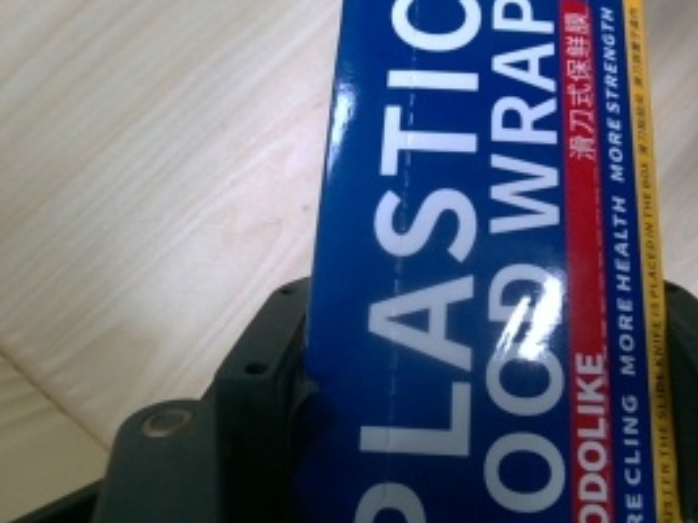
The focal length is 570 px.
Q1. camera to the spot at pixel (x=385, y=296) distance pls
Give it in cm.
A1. It's roughly 8.7 cm from the lens.

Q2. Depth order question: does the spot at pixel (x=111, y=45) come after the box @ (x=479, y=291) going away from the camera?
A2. yes

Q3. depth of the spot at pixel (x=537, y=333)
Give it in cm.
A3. That's 8.2 cm.

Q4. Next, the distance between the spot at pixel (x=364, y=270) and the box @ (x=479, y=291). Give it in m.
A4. Somewhere around 0.018 m.

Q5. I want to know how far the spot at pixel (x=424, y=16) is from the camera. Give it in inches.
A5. The camera is 4.1 in from the spot at pixel (x=424, y=16).

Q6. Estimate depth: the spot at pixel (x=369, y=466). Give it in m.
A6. About 0.079 m from the camera.

